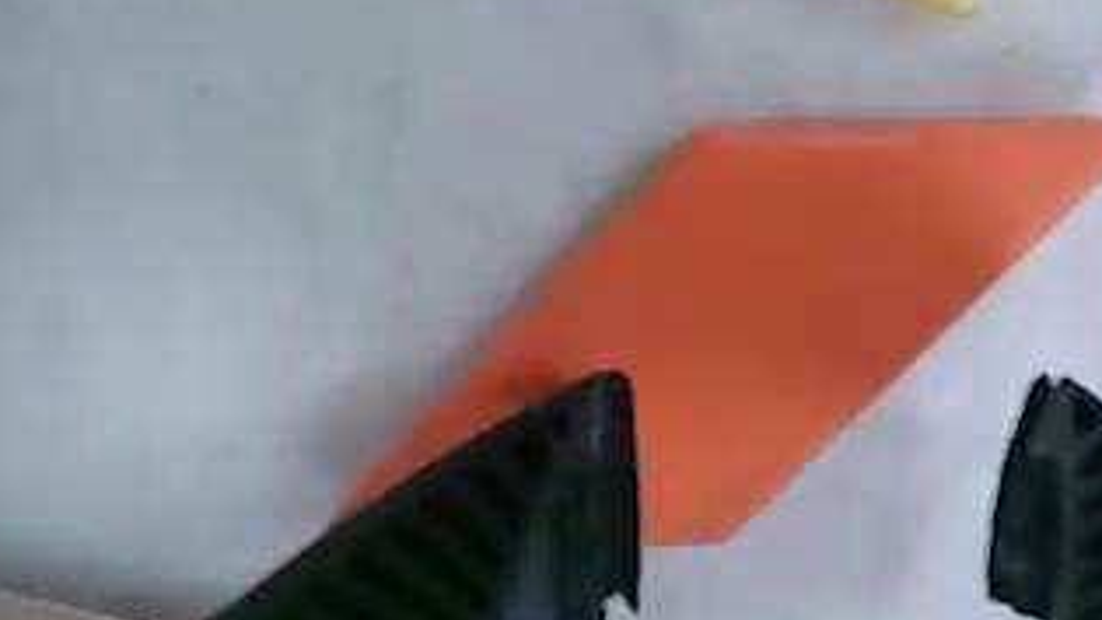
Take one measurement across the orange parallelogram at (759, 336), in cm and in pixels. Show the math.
Actual span: about 2.8 cm
Edges: (624, 197), (848, 428)
Apparent span = sqrt((848 - 624)^2 + (428 - 197)^2) = 322 px
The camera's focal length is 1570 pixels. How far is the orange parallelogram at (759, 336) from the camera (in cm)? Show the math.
Depth = focal length * actual span / apparent span = 1570 * 2.8 / 322 = 13.7 cm
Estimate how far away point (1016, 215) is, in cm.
12.8
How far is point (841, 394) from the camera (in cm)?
13.3
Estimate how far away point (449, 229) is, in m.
0.136
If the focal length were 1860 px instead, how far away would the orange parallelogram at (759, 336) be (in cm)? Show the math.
Depth = focal length * actual span / apparent span = 1860 * 2.8 / 322 = 16.2 cm
